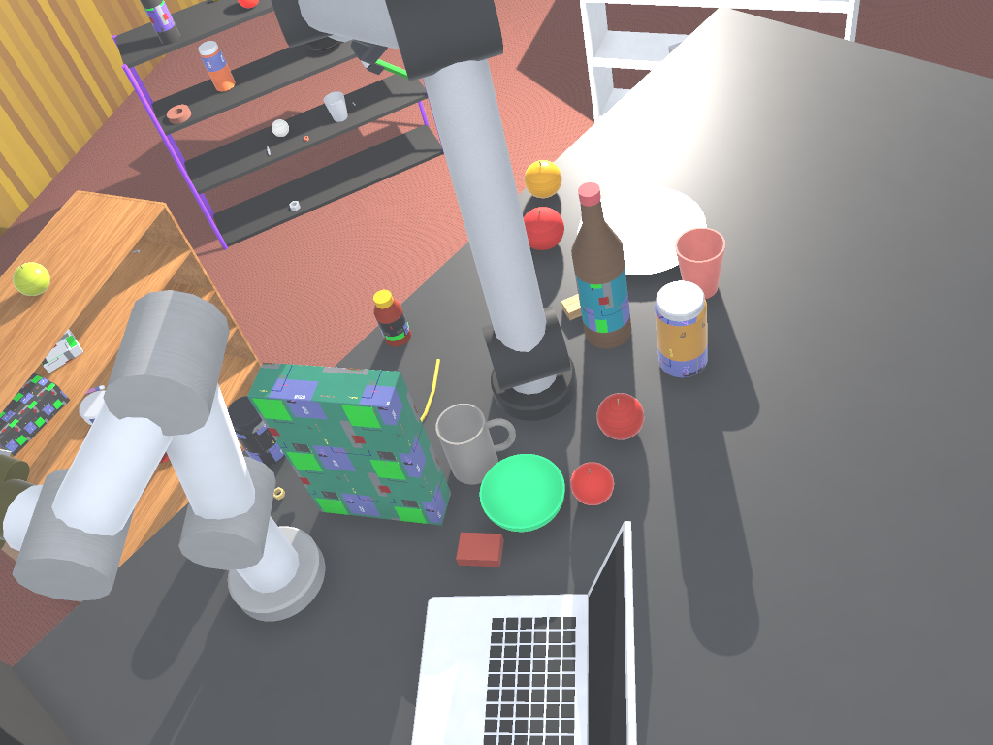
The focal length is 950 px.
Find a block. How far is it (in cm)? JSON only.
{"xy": [480, 549], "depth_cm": 131.8}
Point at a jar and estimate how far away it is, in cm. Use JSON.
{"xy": [253, 433], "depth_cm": 142.9}
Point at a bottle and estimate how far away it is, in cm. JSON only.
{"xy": [391, 319], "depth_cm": 155.8}
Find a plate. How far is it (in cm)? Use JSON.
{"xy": [650, 225], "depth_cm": 167.3}
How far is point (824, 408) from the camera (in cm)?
138.3
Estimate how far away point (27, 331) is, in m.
2.083
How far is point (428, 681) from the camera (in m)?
1.224
